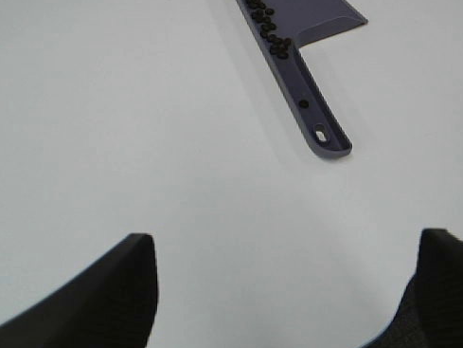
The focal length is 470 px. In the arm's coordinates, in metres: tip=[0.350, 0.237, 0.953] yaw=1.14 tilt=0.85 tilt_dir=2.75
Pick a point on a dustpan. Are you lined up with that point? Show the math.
Dustpan: pixel (304, 1)
Spot straight below the gripper: (290, 341)
Offset right in the image: about 0.014 m
Offset up in the image: about 0.321 m
Image right, in the arm's axes = (cos(yaw), sin(yaw)) = (cos(1.14), sin(1.14)) = (0.418, 0.909)
Image up, in the arm's axes = (-sin(yaw), cos(yaw)) = (-0.909, 0.418)
Move = offset right * image right + offset up * image up = 0.014 * (0.418, 0.909) + 0.321 * (-0.909, 0.418) = (-0.286, 0.147) m
New position = tip + move = (0.350, 0.237) + (-0.286, 0.147) = (0.064, 0.384) m
Length of the move = sqrt((-0.286)^2 + 0.147^2) = 0.322 m
Lined up (within 0.02 m)? 0.322 >= 0.02, so no
